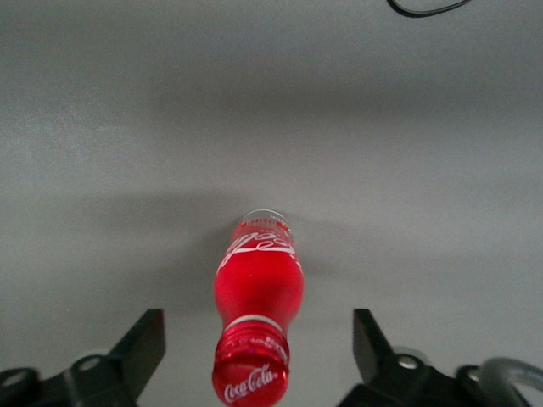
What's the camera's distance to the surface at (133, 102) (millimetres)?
About 268 mm
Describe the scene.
A red Coca-Cola bottle is on a plain grey surface, with its cap towards the camera. Two black gripper fingers reach in from the bottom corners, one on each side of the bottle. Part of a thin black loop, perhaps a cable, shows at the top right.
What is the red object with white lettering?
It is a Coca-Cola bottle.
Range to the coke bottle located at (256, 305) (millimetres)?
About 144 mm
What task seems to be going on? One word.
Grasping
